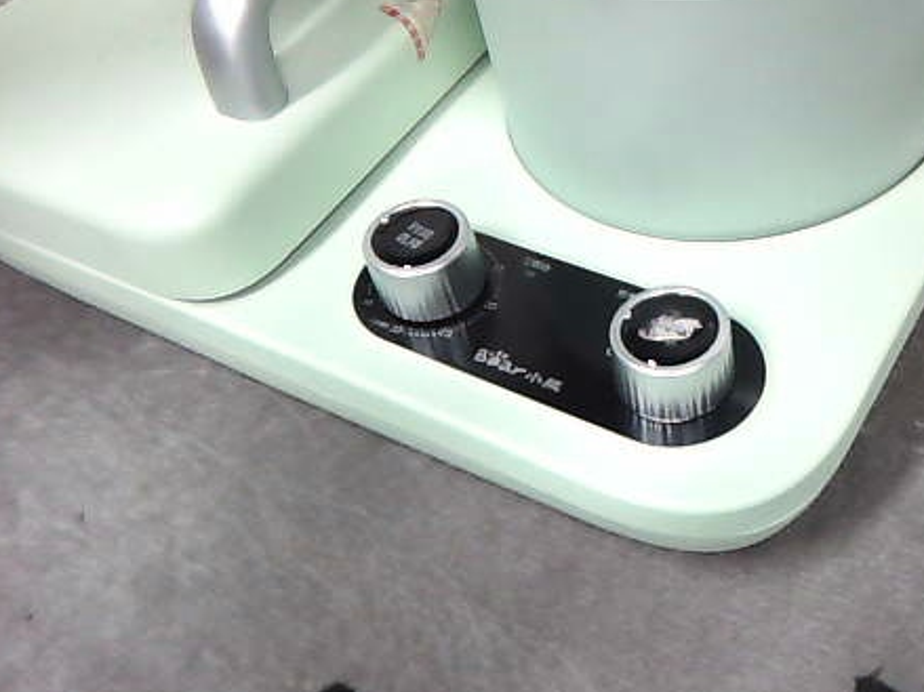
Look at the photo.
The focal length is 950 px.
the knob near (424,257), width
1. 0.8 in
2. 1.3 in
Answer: 2
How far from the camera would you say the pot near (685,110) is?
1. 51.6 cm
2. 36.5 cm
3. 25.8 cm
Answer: 3
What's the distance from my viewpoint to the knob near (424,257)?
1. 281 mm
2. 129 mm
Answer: 1
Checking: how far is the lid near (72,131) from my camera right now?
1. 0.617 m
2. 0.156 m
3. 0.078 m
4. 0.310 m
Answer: 4
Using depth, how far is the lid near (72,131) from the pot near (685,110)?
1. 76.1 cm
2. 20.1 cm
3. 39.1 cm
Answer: 2
